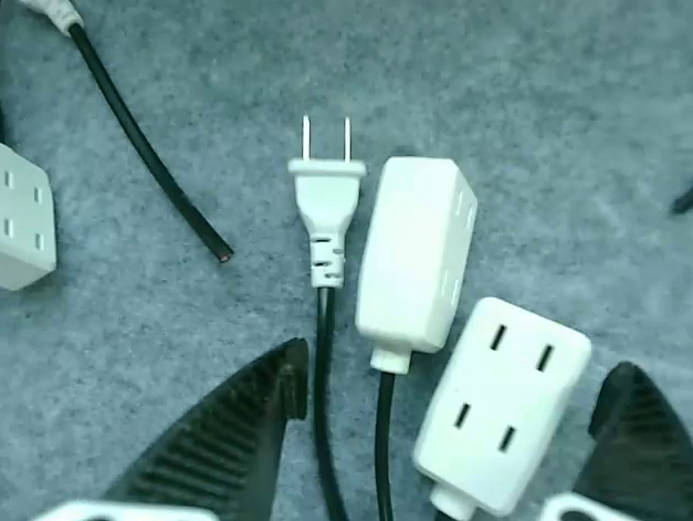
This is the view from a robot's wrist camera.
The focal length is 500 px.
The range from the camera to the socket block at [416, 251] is 128 millimeters.
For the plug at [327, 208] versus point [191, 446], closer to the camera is point [191, 446].
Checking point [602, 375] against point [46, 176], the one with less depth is point [602, 375].
